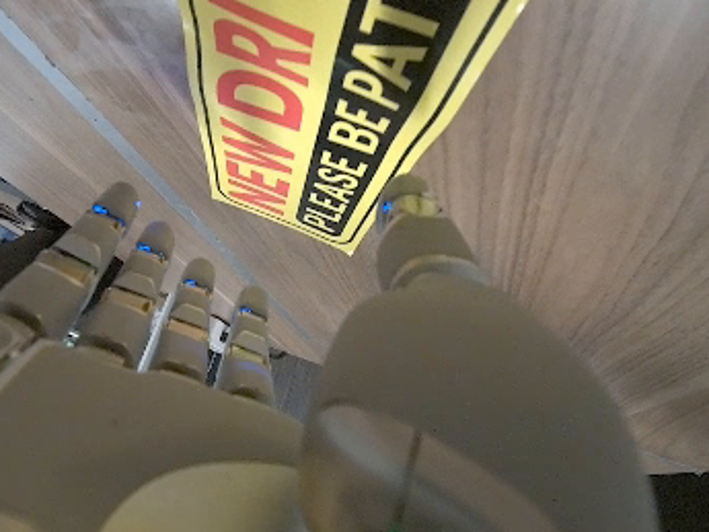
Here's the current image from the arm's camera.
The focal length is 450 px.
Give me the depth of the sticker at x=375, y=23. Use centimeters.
I'd estimate 13.8 cm.
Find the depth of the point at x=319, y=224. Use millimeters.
Looks like 285 mm.
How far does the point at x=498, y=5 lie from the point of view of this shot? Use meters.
Somewhere near 0.125 m.
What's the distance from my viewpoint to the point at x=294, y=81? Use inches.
Roughly 6.6 in from the viewpoint.
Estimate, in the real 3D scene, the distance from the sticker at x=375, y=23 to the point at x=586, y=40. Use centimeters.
I get 5.4 cm.
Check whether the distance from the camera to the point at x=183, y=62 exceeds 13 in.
no
